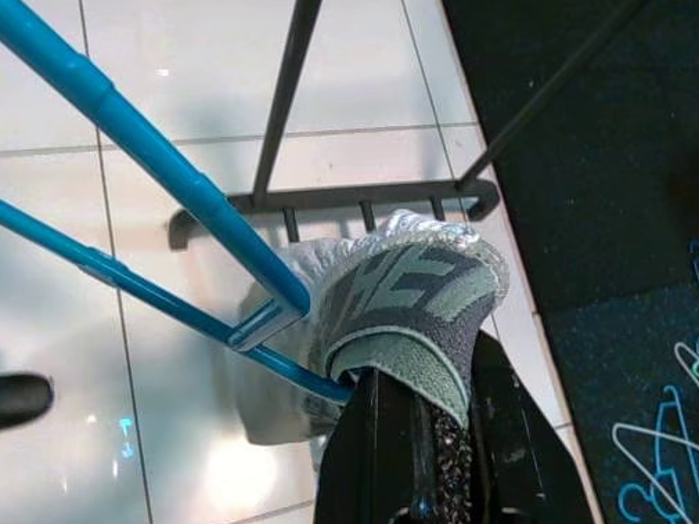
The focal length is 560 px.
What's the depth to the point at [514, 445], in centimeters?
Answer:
7.1 centimeters.
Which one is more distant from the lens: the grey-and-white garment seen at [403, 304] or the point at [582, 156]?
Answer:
The point at [582, 156] is farther.
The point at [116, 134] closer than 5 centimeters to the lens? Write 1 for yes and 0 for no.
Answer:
0
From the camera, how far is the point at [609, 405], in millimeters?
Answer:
The point at [609, 405] sits about 883 millimeters away.
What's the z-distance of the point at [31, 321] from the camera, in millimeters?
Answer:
755 millimeters.
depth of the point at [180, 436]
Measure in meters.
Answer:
0.767 meters.
